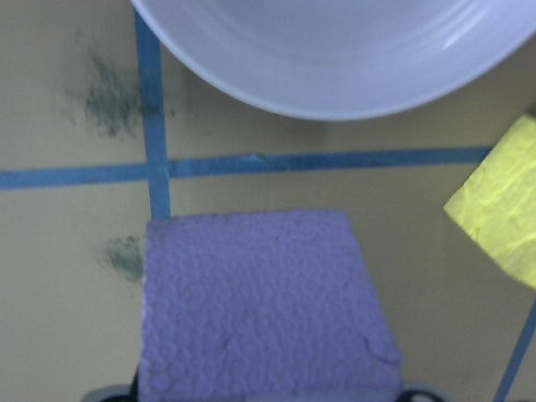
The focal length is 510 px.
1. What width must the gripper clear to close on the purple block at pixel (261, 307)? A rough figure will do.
2 in.
